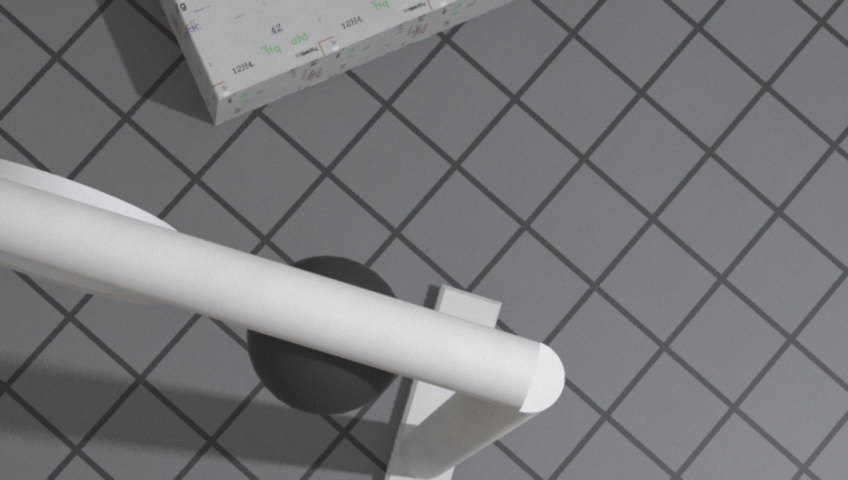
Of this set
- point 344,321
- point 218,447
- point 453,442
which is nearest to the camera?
point 344,321

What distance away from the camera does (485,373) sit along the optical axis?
82.7 centimetres

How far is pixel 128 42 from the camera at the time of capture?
3.902 feet

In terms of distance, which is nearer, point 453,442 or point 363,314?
point 363,314

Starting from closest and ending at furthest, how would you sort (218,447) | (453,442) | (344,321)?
(344,321)
(453,442)
(218,447)

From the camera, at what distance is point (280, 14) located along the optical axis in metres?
1.140

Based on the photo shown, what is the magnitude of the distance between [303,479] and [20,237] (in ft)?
1.218

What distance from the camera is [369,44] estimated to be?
1160 millimetres

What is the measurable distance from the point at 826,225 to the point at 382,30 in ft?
0.805

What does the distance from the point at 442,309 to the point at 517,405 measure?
34.1cm

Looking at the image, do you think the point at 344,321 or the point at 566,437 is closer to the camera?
the point at 344,321

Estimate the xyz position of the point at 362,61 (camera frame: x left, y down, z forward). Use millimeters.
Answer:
(30, -87, 1193)

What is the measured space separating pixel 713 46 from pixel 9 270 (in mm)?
362

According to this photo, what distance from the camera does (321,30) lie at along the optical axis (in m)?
1.141

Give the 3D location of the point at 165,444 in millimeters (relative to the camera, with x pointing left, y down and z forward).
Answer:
(122, 97, 1159)

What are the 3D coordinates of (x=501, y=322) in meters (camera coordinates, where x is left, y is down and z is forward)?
(-0.037, 0.040, 1.186)

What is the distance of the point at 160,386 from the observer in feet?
3.817

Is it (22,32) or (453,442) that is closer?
(453,442)

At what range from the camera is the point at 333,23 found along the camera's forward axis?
1142mm

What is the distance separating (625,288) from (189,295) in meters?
0.412

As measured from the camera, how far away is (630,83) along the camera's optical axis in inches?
47.76

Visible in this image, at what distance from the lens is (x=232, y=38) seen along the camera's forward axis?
113.6 cm

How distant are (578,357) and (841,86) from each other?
0.631 ft
